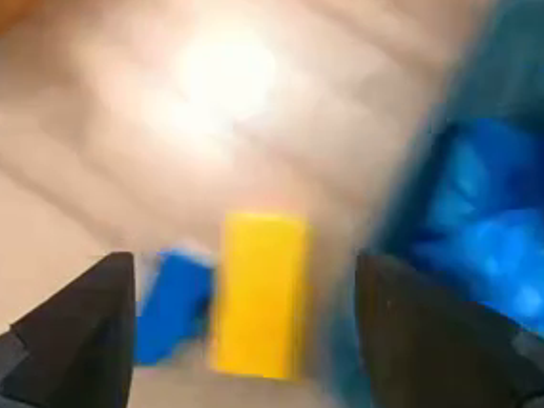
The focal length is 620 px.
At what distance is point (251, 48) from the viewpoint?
26.6 centimetres

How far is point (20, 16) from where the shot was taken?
258mm

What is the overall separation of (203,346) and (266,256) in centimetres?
5.5

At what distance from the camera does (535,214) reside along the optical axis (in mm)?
230

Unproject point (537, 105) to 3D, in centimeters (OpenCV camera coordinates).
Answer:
(10.6, -4.0, 26.7)

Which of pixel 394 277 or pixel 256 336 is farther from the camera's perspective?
pixel 256 336

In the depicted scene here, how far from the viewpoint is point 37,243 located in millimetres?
259

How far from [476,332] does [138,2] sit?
228 millimetres

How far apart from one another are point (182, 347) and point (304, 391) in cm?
5.3

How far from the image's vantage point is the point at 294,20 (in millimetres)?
267

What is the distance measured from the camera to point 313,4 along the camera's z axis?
0.267 metres

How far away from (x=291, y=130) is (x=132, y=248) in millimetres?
84

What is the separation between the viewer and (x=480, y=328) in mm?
79

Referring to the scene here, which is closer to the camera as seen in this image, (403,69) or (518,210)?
(518,210)

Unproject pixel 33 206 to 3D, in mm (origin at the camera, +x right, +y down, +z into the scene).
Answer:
(-105, 1, 260)

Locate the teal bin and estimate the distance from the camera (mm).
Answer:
[535,67], 268 mm

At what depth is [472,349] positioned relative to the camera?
0.074m

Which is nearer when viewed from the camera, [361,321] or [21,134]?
[361,321]
